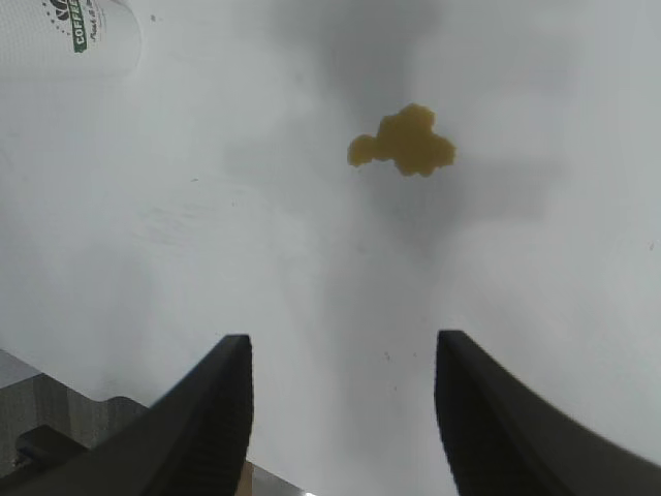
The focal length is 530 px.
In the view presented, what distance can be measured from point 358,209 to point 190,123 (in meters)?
0.149

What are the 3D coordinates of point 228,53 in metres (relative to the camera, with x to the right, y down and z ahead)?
(-0.071, -0.124, 0.360)

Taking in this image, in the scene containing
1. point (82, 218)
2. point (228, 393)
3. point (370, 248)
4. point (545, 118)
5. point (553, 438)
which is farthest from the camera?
point (82, 218)

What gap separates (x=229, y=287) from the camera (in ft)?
1.244

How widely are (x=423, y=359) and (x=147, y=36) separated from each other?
0.305m

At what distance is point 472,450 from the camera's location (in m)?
0.096

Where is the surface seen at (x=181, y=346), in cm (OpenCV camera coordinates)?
(-11.7, 8.5, 40.9)

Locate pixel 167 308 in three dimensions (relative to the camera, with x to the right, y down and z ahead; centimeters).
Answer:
(-12.9, 5.6, 41.2)

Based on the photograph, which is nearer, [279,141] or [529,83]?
[529,83]

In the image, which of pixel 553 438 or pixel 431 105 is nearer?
pixel 553 438

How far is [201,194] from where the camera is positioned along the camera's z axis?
384mm

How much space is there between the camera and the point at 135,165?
416 millimetres

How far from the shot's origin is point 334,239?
13.09 inches

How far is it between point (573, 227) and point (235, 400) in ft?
0.703

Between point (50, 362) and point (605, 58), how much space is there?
19.79 inches

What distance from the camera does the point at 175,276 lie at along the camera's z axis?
40.6 cm

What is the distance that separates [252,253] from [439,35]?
18.3 cm

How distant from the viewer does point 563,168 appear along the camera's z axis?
0.865 ft

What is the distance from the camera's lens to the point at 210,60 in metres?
0.369

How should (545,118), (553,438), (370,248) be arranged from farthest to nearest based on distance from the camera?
(370,248)
(545,118)
(553,438)

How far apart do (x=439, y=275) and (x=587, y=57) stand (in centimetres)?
13.2

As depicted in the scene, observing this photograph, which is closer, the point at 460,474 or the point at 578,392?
the point at 460,474

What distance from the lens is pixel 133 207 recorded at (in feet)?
1.383
